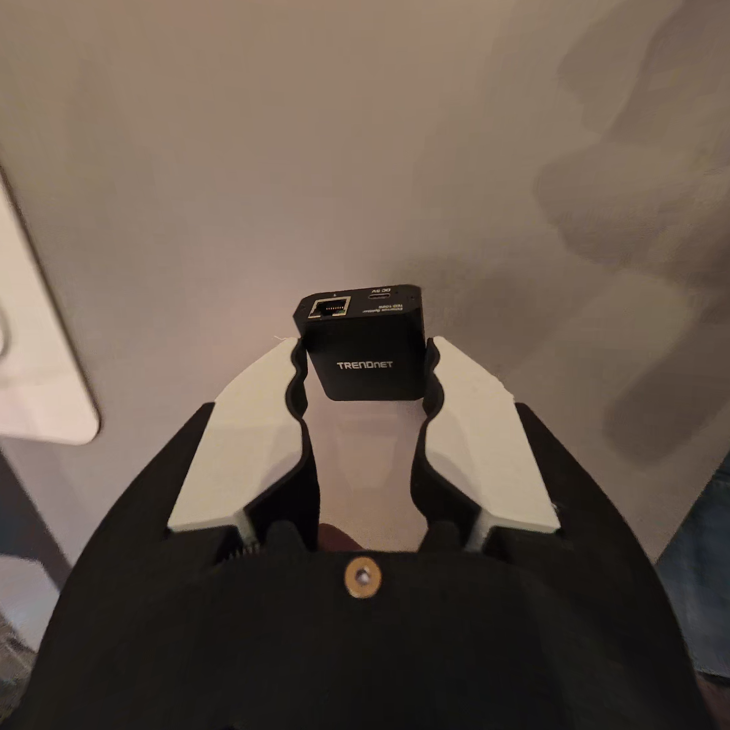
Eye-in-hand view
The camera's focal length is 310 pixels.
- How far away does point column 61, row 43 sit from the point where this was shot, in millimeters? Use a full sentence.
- Point column 61, row 43 lies at roughly 152 millimeters from the camera.
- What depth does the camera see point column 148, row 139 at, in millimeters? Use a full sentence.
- From the viewpoint of this photo, point column 148, row 139 is 165 millimeters away.
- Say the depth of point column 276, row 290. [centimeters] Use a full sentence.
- Point column 276, row 290 appears at a camera distance of 19.0 centimeters.
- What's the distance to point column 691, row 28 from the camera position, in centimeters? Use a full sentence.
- The camera sees point column 691, row 28 at a depth of 12.1 centimeters.
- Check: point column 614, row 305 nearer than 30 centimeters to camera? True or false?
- true
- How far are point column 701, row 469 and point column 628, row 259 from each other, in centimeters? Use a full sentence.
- The actual distance between point column 701, row 469 and point column 628, row 259 is close to 15.4 centimeters.
